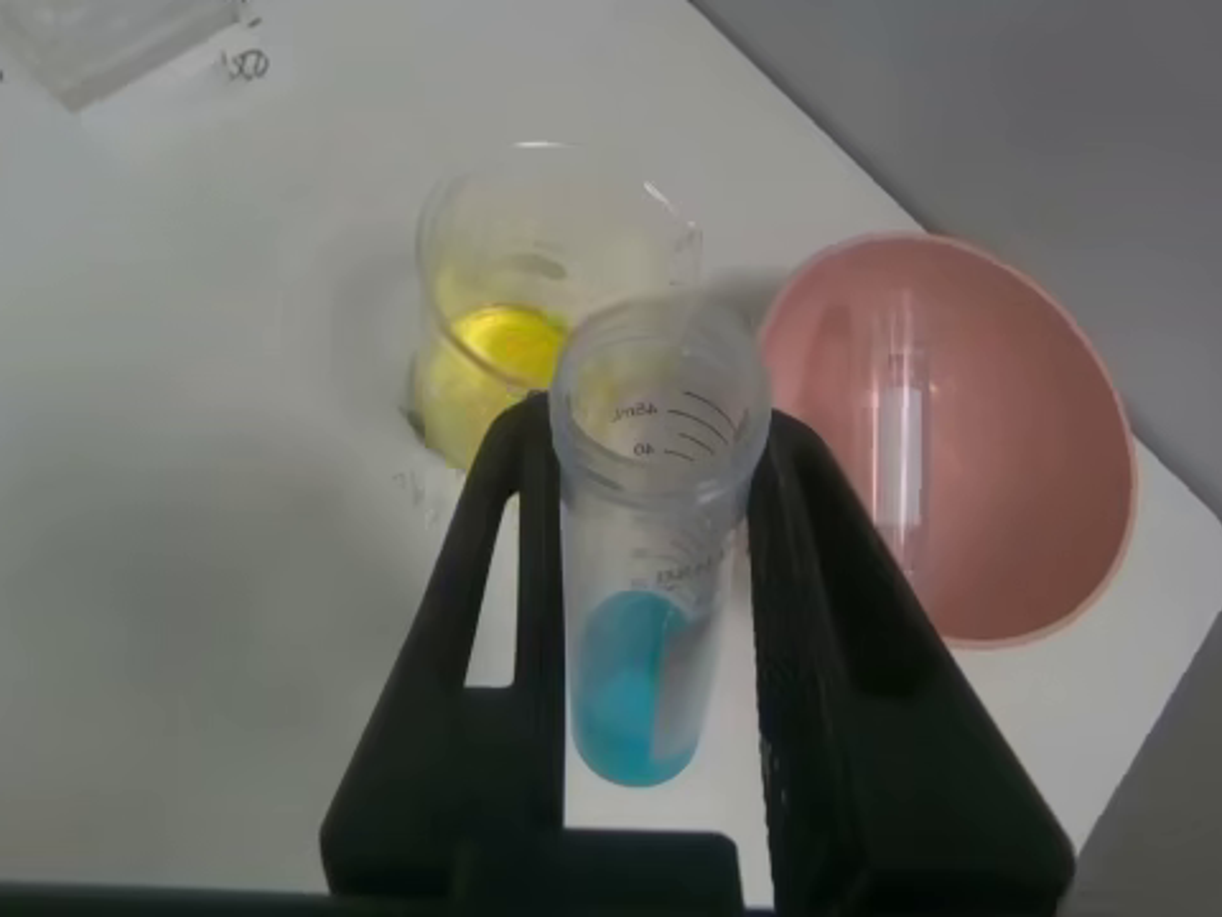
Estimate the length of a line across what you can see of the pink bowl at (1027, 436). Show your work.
True span: about 14.9 cm
Edges: (840, 245), (1092, 597)
Apparent span = sqrt((1092 - 840)^2 + (597 - 245)^2) = 433 px
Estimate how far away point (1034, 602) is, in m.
0.285
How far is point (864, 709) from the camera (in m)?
0.077
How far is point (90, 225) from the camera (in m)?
0.312
